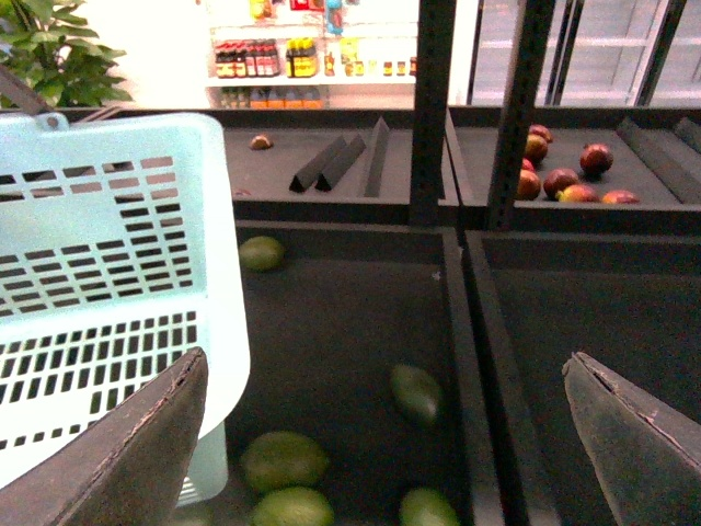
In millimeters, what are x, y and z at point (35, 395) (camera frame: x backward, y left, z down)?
(-394, 288, 116)

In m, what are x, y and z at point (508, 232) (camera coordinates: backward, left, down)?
(-0.822, -0.298, -0.067)

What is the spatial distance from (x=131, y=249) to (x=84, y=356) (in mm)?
115

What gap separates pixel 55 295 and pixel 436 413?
0.43 m

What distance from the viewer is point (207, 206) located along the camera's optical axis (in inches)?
11.27

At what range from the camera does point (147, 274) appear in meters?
0.43

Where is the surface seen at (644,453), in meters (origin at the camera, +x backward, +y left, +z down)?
(-0.076, -0.052, 0.033)

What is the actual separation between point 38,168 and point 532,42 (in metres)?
0.67

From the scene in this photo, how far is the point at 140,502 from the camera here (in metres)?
0.07

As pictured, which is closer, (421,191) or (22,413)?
(22,413)

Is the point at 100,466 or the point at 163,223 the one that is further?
the point at 163,223

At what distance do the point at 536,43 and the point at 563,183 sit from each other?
466mm

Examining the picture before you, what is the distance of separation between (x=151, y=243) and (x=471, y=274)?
1.639ft

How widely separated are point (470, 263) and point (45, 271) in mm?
597

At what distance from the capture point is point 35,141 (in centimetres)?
34.0

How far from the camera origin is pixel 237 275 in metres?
0.24

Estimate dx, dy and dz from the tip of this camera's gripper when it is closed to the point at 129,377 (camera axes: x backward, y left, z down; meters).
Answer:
(-0.305, 0.215, 0.080)

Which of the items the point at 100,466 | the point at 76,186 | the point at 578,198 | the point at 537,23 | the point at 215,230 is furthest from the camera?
the point at 578,198

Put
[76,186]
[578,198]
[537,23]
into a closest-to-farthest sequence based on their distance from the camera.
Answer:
[76,186], [537,23], [578,198]

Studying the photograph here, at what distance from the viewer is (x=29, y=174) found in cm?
36.0

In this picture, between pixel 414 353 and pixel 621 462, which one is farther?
pixel 414 353

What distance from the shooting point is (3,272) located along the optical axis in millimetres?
411

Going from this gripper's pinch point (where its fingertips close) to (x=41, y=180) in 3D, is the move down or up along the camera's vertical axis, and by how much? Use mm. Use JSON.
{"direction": "up", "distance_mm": 96}

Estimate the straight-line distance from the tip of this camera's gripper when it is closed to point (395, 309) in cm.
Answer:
65.4

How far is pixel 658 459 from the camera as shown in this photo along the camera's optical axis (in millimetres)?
73

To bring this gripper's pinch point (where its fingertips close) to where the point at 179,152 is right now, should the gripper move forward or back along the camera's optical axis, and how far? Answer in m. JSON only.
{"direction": "forward", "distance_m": 0.270}

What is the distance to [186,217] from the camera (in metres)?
0.41
